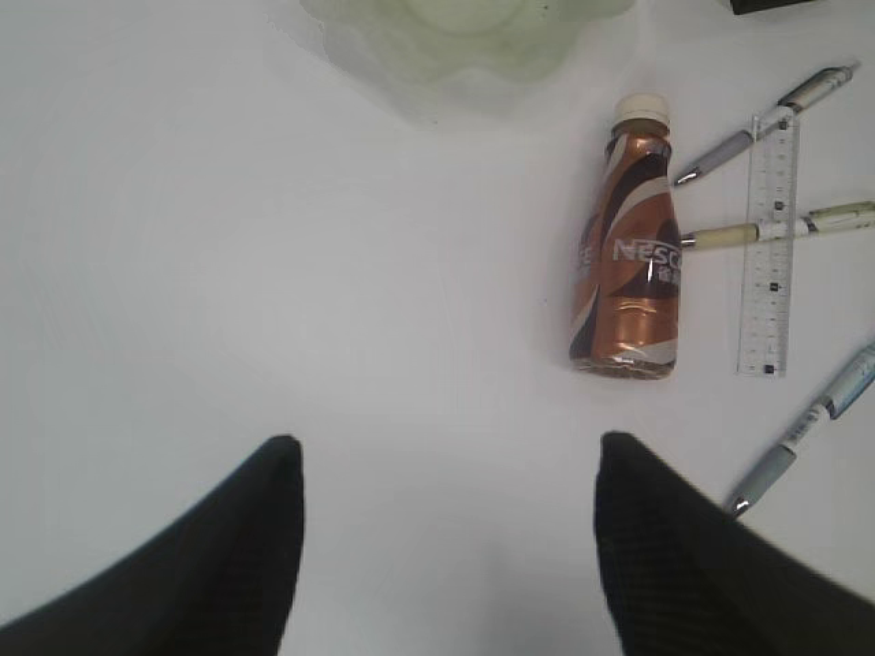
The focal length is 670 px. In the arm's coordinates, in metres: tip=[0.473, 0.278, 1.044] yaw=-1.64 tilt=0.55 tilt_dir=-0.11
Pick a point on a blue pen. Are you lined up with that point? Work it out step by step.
Blue pen: at (825, 410)
Spot straight below the gripper: (430, 447)
Offset right in the image ~ 0.228 m
Offset up in the image ~ 0.025 m
Image right, in the arm's axes = (cos(yaw), sin(yaw)) = (cos(-1.64), sin(-1.64)) = (-0.069, -0.998)
Image up, in the arm's axes = (-sin(yaw), cos(yaw)) = (0.998, -0.069)
Move = offset right * image right + offset up * image up = 0.228 * (-0.069, -0.998) + 0.025 * (0.998, -0.069) = (0.009, -0.229) m
Target = tip + move = (0.473, 0.278) + (0.009, -0.229) = (0.482, 0.049) m
Length of the move = sqrt(0.009**2 + (-0.229)**2) = 0.229 m
Lined up (within 0.02 m)? 0.229 >= 0.02, so no
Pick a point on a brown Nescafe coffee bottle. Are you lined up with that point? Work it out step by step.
Brown Nescafe coffee bottle: at (624, 328)
Spot straight below the gripper: (430, 447)
Offset right in the image ~ 0.099 m
Offset up in the image ~ 0.063 m
Image right, in the arm's axes = (cos(yaw), sin(yaw)) = (cos(-1.64), sin(-1.64)) = (-0.069, -0.998)
Image up, in the arm's axes = (-sin(yaw), cos(yaw)) = (0.998, -0.069)
Move = offset right * image right + offset up * image up = 0.099 * (-0.069, -0.998) + 0.063 * (0.998, -0.069) = (0.056, -0.103) m
Target = tip + move = (0.473, 0.278) + (0.056, -0.103) = (0.529, 0.175) m
Length of the move = sqrt(0.056**2 + (-0.103)**2) = 0.117 m
Lined up (within 0.02 m)? 0.117 >= 0.02, so no
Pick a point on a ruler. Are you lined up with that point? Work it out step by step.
Ruler: at (763, 338)
Spot straight below the gripper: (430, 447)
Offset right in the image ~ 0.199 m
Offset up in the image ~ 0.067 m
Image right, in the arm's axes = (cos(yaw), sin(yaw)) = (cos(-1.64), sin(-1.64)) = (-0.069, -0.998)
Image up, in the arm's axes = (-sin(yaw), cos(yaw)) = (0.998, -0.069)
Move = offset right * image right + offset up * image up = 0.199 * (-0.069, -0.998) + 0.067 * (0.998, -0.069) = (0.053, -0.203) m
Target = tip + move = (0.473, 0.278) + (0.053, -0.203) = (0.526, 0.075) m
Length of the move = sqrt(0.053**2 + (-0.203)**2) = 0.210 m
Lined up (within 0.02 m)? 0.210 >= 0.02, so no
